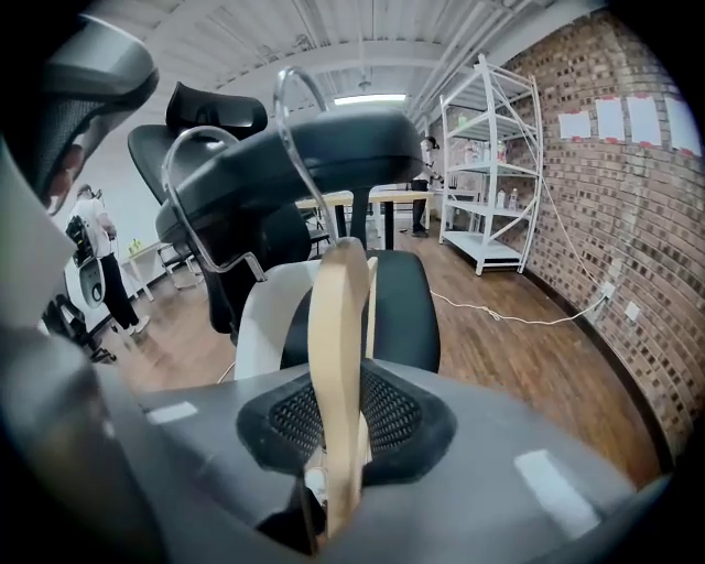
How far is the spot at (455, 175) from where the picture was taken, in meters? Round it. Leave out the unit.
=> 2.0
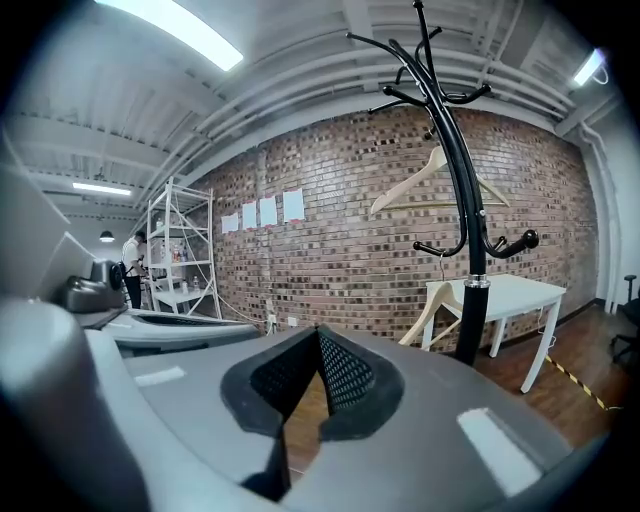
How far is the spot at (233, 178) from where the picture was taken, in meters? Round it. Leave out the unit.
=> 1.6
